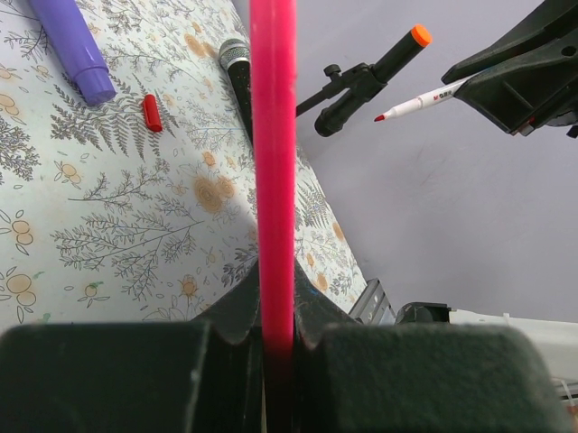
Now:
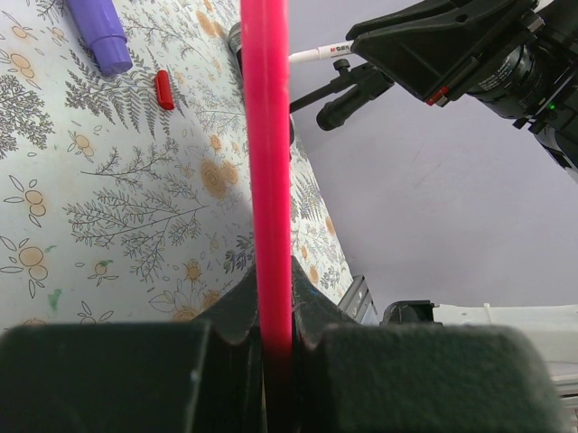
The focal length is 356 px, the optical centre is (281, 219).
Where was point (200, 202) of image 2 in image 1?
[195, 218]
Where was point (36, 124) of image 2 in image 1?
[22, 157]
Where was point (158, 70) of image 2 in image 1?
[145, 95]
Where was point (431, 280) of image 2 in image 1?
[447, 278]
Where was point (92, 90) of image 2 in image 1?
[78, 120]
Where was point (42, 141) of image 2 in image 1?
[28, 173]
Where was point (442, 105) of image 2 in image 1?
moved
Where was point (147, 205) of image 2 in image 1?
[138, 225]
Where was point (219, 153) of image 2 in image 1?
[214, 169]
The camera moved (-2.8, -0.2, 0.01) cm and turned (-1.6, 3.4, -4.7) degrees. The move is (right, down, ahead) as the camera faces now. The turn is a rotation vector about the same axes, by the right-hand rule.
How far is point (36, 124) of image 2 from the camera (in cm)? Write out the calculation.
Same point in image 1: (22, 157)
Lens distortion: small
Corrected for the turn = (22, 157) rotated by (1.6, -3.4, 4.7) degrees = (-7, 120)
Shift in x = -7 - 36 = -43 px
Pixels from centre = -7 - 281 = -288 px
Depth = (focal length × move right - pixels from centre × move ahead) / shift = (356 × (-2.8) - (-288) × 0.01) / (-43) = (-996.8 - (-2.88)) / (-43) = -993.92 / (-43) = 23.1 cm
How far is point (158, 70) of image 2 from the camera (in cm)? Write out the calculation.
Same point in image 1: (145, 95)
Lens distortion: small
Corrected for the turn = (145, 95) rotated by (1.6, -3.4, 4.7) degrees = (130, 69)
Shift in x = 130 - 158 = -28 px
Pixels from centre = 130 - 281 = -151 px
Depth = (focal length × move right - pixels from centre × move ahead) / shift = (356 × (-2.8) - (-151) × 0.01) / (-28) = (-996.8 - (-1.51)) / (-28) = -995.29 / (-28) = 35.5 cm
